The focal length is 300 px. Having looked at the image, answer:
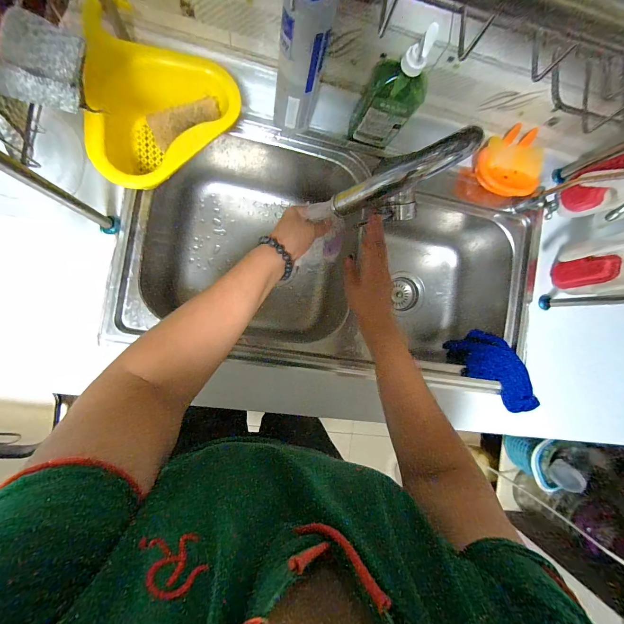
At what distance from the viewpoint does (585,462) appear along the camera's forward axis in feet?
3.11

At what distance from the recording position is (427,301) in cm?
76.8

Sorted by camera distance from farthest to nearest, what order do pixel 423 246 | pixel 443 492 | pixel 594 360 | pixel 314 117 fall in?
pixel 594 360 → pixel 423 246 → pixel 314 117 → pixel 443 492

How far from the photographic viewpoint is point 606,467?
897 millimetres

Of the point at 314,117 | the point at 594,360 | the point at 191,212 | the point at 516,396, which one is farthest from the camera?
the point at 594,360

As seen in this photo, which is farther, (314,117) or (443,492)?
(314,117)

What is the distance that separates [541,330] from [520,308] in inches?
22.29

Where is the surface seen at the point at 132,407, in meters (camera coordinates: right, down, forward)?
(-0.152, 0.081, 0.254)

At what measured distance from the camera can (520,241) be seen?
0.62 m

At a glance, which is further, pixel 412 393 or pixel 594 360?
pixel 594 360

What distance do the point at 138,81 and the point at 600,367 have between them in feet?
4.18

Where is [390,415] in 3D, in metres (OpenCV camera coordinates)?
(0.110, 0.146, 0.422)

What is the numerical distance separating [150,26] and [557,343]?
4.214 feet

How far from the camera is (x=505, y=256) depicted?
63.1 cm

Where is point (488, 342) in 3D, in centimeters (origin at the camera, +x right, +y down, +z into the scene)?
(36.8, 6.3, 62.4)

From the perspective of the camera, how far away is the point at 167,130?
0.44 m

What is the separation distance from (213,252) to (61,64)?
0.41 meters

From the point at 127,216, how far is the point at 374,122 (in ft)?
1.37

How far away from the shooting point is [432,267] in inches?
30.11

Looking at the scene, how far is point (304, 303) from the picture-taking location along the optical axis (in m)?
0.72

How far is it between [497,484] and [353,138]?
127.4cm

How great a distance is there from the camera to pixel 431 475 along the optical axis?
37.9 centimetres

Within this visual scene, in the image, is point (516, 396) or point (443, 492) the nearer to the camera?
point (443, 492)
